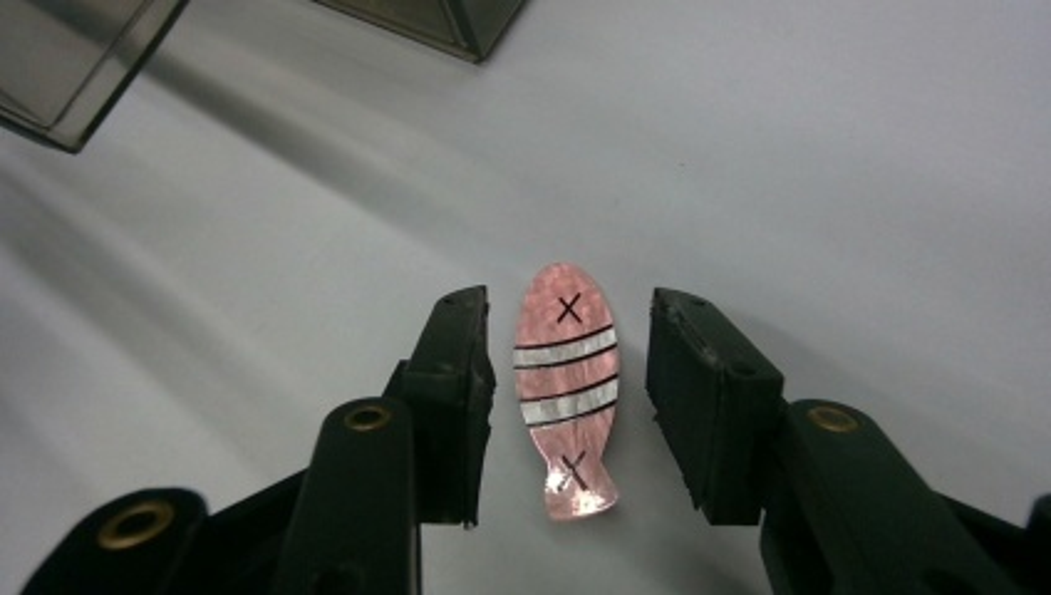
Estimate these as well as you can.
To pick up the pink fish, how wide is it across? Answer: 20 mm.
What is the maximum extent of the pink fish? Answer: 56 mm.
